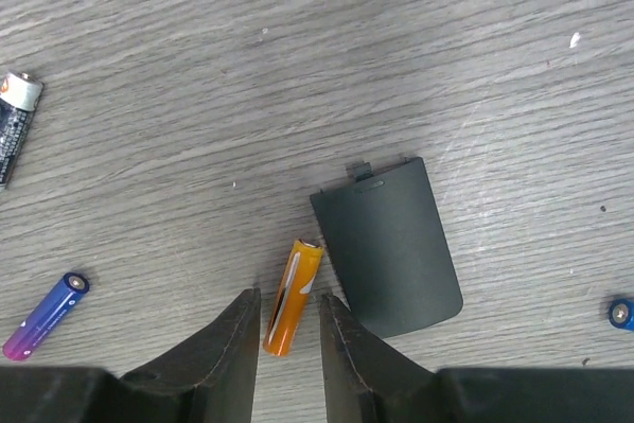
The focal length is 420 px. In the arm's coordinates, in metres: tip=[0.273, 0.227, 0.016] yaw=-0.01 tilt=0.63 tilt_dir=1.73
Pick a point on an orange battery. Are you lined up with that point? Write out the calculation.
Orange battery: pixel (293, 297)
Going straight down, the gripper lands at: (288, 304)
Offset right in the picture ≈ 0.003 m
Offset up in the picture ≈ 0.005 m
Picture right, in the arm's axes = (cos(yaw), sin(yaw)) = (cos(-0.01), sin(-0.01)) = (1.000, -0.010)
Picture up, in the arm's axes = (-sin(yaw), cos(yaw)) = (0.010, 1.000)
Move = offset right * picture right + offset up * picture up = 0.003 * (1.000, -0.010) + 0.005 * (0.010, 1.000) = (0.003, 0.005) m
Goal = tip + move = (0.273, 0.227) + (0.003, 0.005) = (0.276, 0.232) m
Length of the move = sqrt(0.003^2 + 0.005^2) = 0.006 m
Lined up (within 0.02 m)? 0.006 < 0.02, so yes
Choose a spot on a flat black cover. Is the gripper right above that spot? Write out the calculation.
Flat black cover: pixel (390, 246)
Going straight down, the gripper lands at: (288, 304)
Offset right in the picture ≈ 0.035 m
Offset up in the picture ≈ 0.023 m
Picture right, in the arm's axes = (cos(yaw), sin(yaw)) = (cos(-0.01), sin(-0.01)) = (1.000, -0.010)
Picture up, in the arm's axes = (-sin(yaw), cos(yaw)) = (0.010, 1.000)
Move = offset right * picture right + offset up * picture up = 0.035 * (1.000, -0.010) + 0.023 * (0.010, 1.000) = (0.035, 0.023) m
Goal = tip + move = (0.273, 0.227) + (0.035, 0.023) = (0.308, 0.250) m
Length of the move = sqrt(0.035^2 + 0.023^2) = 0.042 m
Lined up (within 0.02 m)? 0.042 >= 0.02, so no
